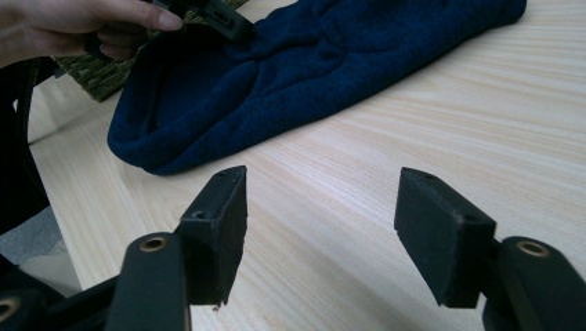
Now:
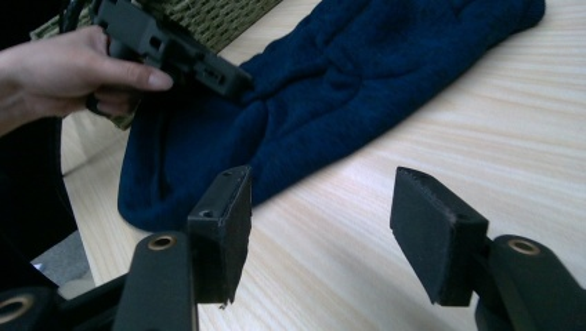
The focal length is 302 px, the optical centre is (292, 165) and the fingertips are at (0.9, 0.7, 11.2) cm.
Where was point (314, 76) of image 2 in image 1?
[307, 45]
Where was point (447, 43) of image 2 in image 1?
[427, 26]
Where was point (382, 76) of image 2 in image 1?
[365, 50]
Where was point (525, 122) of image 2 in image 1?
[498, 102]
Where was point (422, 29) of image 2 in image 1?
[410, 12]
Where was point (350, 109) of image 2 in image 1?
[331, 77]
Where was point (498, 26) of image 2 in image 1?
[476, 17]
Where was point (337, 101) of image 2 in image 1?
[322, 69]
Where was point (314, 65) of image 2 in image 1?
[308, 34]
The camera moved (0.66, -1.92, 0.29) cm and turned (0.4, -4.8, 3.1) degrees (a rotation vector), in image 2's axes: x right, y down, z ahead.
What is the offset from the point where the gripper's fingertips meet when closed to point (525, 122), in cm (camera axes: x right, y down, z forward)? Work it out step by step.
In image 1: (498, 102)
Lens distortion: small
Without the rotation = (498, 102) rotated by (-0.4, 4.8, -3.1) degrees = (533, 88)
Disparity in y = 88 - 122 = -34 px
Pixels from centre = 88 - 165 = -77 px
Depth = (focal length · move down - pixels from centre · move ahead) / disparity = (302 · (-1.92) - (-77) · 0.29) / (-34) = (-579.84 - (-22.33)) / (-34) = -557.51 / (-34) = 16.4 cm
Right of the camera ≈ 12.8 cm
Down from the camera ≈ -2.4 cm
From the fingertips = (right, down, depth) - fingertips = (12.8, -2.4, 16.4) - (0.9, 0.7, 11.2) = (11.9, -3.1, 5.2) cm
Would the fingertips close on that exact spot? no
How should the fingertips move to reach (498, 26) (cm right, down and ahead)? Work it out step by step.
In image 1: (476, 17)
Lens distortion: small
Without the rotation = (476, 17) rotated by (-0.4, 4.8, -3.1) degrees = (503, 0)
Disparity in y = 0 - 26 = -26 px
Pixels from centre = 0 - 165 = -165 px
Depth = (focal length · move down - pixels from centre · move ahead) / disparity = (302 · (-1.92) - (-165) · 0.29) / (-26) = (-579.84 - (-47.85)) / (-26) = -531.99 / (-26) = 20.5 cm
Right of the camera ≈ 14.1 cm
Down from the camera ≈ -9.6 cm
From the fingertips = (right, down, depth) - fingertips = (14.1, -9.6, 20.5) - (0.9, 0.7, 11.2) = (13.2, -10.3, 9.3) cm
Would the fingertips close on that exact spot? no
